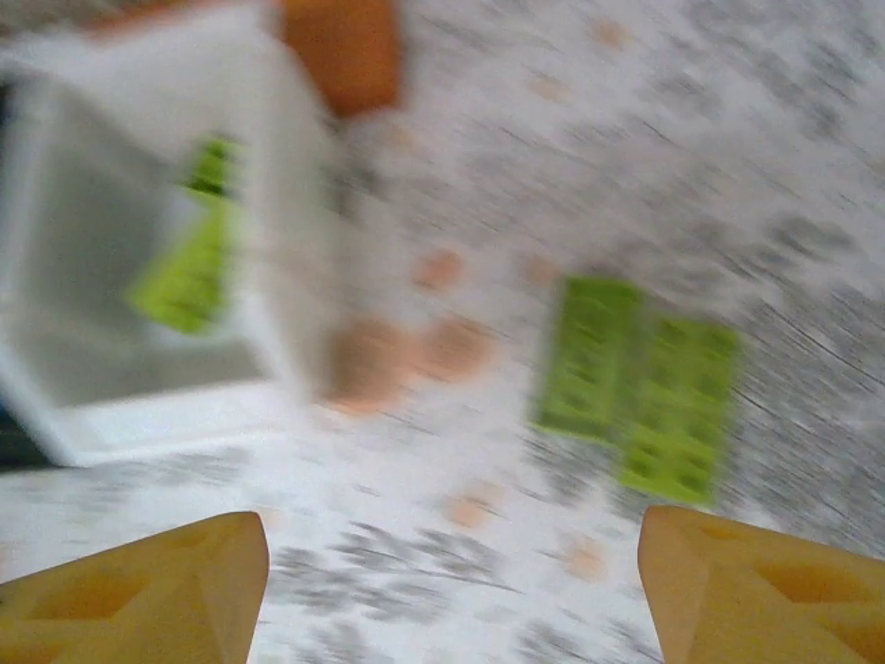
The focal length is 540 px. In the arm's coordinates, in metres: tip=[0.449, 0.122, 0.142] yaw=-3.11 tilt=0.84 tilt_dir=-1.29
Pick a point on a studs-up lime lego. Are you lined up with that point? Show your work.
Studs-up lime lego: pixel (588, 381)
Where the gripper would land if it went straight down: (536, 538)
Offset right in the picture ≈ 0.026 m
Offset up in the picture ≈ 0.055 m
Picture right, in the arm's axes = (cos(yaw), sin(yaw)) = (cos(-3.11), sin(-3.11)) = (-1.000, -0.032)
Picture up, in the arm's axes = (-sin(yaw), cos(yaw)) = (0.032, -1.000)
Move = offset right × picture right + offset up × picture up = 0.026 × (-1.000, -0.032) + 0.055 × (0.032, -1.000) = (-0.024, -0.056) m
New position = tip + move = (0.449, 0.122) + (-0.024, -0.056) = (0.425, 0.066) m
Distance to move = √((-0.024)² + (-0.056)²) = 0.061 m
Lined up (within 0.02 m)? 0.061 ≥ 0.02, so no
